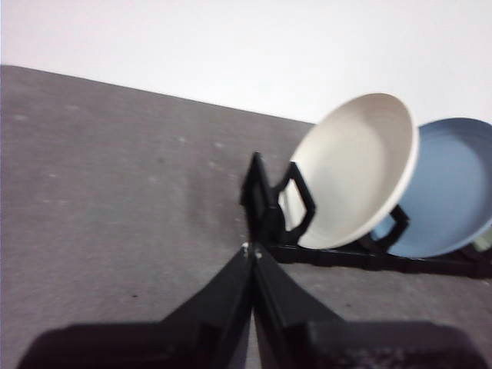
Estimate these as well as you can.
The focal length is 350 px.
(1) Would you say the rack located at (270, 211) is left or right of the gripper?
Solution: right
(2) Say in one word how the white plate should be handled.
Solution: Gently
(3) What distance is the spot located at (354, 168) from the robot's fingertips in meters? Digits only.
Solution: 0.325
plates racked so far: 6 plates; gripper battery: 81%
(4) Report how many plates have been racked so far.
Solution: 6 plates
(5) With 0.1 metres more along my pointing direction, would I still be short of the rack located at (270, 211)?
Solution: yes
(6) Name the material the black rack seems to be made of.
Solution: Probably plastic
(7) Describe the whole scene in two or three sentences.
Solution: A black rack stands on a grey surface, holding a white plate and a blue plate on their edges. Something pale green is partly visible at the right edge. Dark gripper fingers reach in from the bottom, and the background is a plain light colour.
